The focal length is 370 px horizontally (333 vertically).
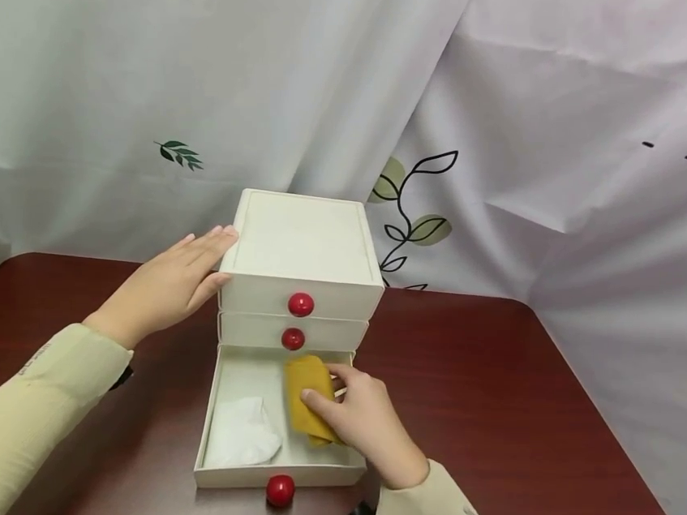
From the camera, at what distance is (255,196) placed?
530 millimetres

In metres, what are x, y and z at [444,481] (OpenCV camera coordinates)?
(0.094, 0.233, 0.357)

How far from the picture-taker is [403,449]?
14.20 inches

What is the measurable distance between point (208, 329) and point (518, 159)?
53.1cm

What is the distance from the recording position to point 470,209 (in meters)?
0.645

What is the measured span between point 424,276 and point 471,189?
22.0cm

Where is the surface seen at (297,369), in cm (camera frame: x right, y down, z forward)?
(-5.6, 15.0, 45.2)

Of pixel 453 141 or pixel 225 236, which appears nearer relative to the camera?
pixel 225 236

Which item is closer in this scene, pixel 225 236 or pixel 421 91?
pixel 225 236

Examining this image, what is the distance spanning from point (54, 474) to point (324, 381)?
30.5 centimetres

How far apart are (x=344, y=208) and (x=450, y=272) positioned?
309 mm

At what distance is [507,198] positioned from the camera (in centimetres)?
60.9

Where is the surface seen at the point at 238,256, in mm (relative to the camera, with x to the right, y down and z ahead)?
(-121, -2, 424)

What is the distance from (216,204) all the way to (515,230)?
500mm

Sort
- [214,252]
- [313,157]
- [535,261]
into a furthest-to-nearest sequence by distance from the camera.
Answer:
[535,261], [313,157], [214,252]

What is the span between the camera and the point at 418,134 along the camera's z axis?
1.865 feet

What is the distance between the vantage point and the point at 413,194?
0.638 meters

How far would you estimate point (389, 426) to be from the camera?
37.6 centimetres

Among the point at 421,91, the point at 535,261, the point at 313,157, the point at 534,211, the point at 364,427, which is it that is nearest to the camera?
the point at 364,427

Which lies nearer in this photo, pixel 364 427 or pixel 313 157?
pixel 364 427

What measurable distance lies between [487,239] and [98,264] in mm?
696

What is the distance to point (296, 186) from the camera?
576mm

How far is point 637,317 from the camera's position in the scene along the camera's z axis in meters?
0.556
